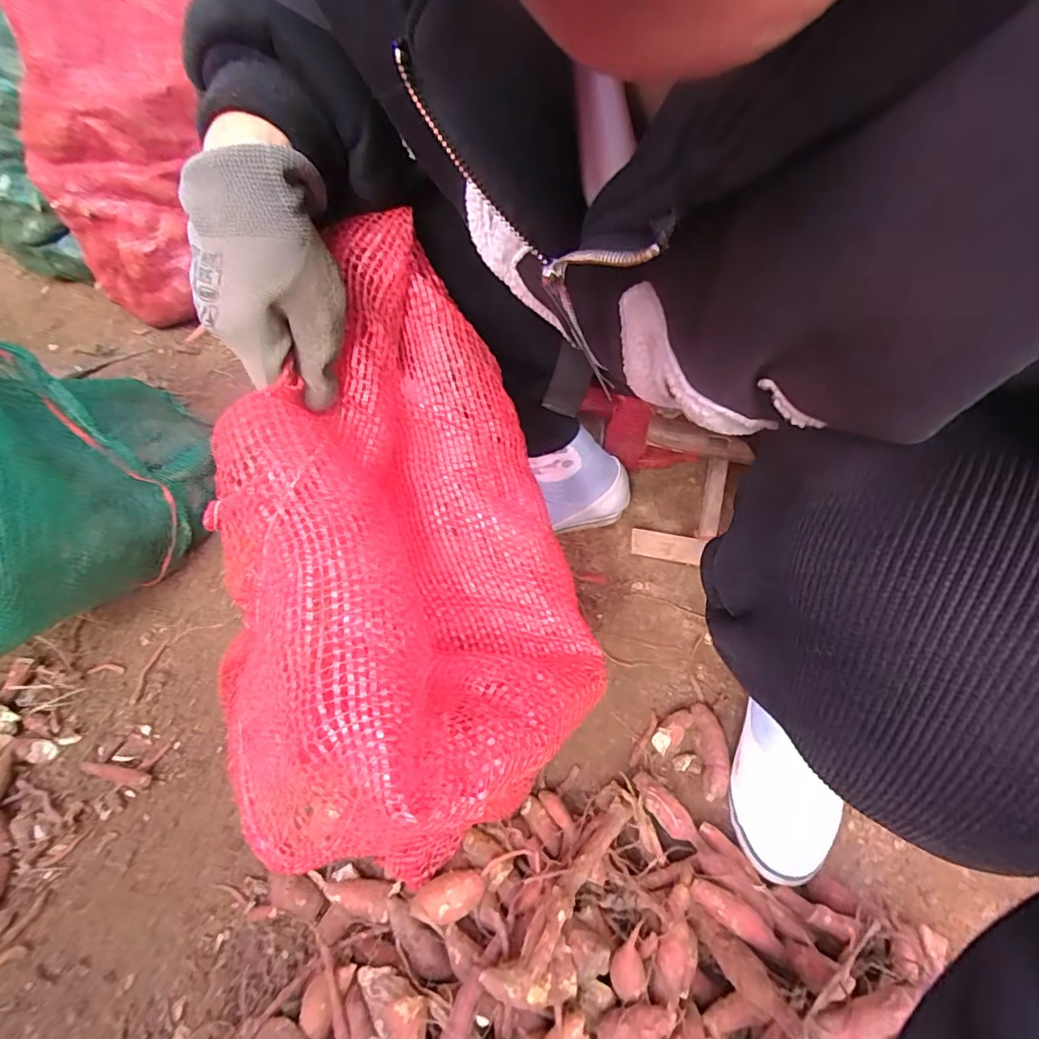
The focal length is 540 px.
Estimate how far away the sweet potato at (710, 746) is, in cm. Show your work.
Endpoints: (703, 703), (720, 800)
Actual size ≈ 9.1 cm
Apparent size = sqrt((720 - 703)^2 + (800 - 703)^2) = 98 px
Depth = focal length * actual size / apparent size = 540 * 9.1 / 98 = 50.1 cm
